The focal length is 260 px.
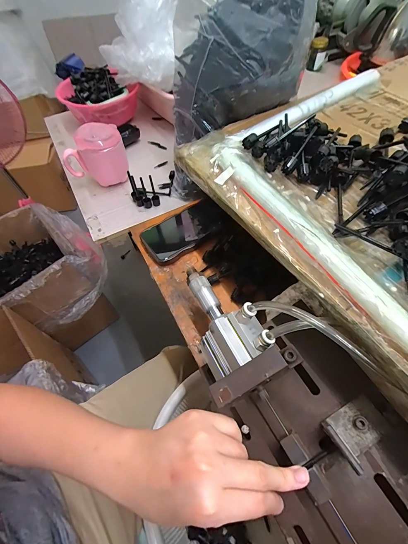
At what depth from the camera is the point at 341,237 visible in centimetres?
24.4

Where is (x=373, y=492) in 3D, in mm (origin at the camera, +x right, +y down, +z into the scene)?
(146, 190, 224)

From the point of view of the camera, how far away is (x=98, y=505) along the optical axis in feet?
1.199

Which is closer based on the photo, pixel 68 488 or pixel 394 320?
pixel 394 320

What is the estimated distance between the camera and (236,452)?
206 millimetres

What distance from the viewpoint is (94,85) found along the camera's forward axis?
0.580 m

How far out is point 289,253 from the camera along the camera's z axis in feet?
0.810

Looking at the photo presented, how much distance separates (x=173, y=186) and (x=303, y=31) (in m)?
0.294

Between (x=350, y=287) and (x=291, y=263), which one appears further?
(x=291, y=263)

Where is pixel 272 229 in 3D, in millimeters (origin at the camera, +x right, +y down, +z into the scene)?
(69, -43, 264)

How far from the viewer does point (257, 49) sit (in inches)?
13.60

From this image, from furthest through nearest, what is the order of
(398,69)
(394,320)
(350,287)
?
(398,69), (350,287), (394,320)

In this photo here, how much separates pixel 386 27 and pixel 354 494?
0.950 m

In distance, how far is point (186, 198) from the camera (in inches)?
19.52

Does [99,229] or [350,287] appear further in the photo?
[99,229]

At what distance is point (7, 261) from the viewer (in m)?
0.881

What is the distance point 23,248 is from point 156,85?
756 mm

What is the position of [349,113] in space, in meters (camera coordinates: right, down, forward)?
(0.209, -0.228, 0.375)

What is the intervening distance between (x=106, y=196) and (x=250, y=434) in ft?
1.540

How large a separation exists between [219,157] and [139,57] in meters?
0.396

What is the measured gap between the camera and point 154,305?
4.088 ft

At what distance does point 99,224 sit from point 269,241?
0.337 meters

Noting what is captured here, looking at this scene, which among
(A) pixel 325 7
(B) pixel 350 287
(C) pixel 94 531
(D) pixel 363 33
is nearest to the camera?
(B) pixel 350 287
